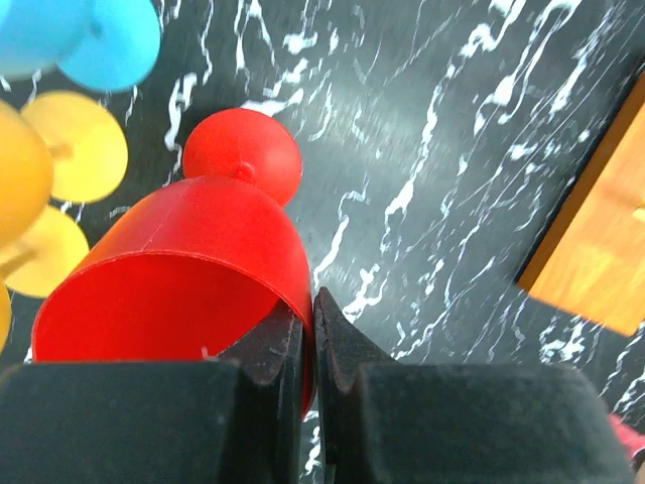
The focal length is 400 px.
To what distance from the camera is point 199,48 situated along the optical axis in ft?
0.863

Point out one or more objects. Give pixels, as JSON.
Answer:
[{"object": "blue plastic glass", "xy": [91, 40]}, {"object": "red plastic wine glass", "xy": [182, 272]}]

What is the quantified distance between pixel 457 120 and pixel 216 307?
0.231 metres

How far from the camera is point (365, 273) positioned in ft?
1.072

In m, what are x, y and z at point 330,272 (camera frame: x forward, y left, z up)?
(0.323, -0.012, -0.023)

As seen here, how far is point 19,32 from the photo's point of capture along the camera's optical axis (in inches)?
4.78

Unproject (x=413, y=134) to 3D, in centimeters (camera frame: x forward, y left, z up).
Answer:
(29.6, -7.4, 8.3)

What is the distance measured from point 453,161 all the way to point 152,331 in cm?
25.0

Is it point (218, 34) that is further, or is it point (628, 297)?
point (628, 297)

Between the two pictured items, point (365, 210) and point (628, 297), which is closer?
point (365, 210)

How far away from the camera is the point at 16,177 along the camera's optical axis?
15.3 cm

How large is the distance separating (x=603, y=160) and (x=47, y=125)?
40.7cm

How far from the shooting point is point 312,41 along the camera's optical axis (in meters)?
0.269

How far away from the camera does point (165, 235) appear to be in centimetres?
10.3

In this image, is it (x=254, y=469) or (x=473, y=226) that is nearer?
(x=254, y=469)

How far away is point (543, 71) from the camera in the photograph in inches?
11.51

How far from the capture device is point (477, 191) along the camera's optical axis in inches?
12.42

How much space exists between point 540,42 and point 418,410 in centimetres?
34.0
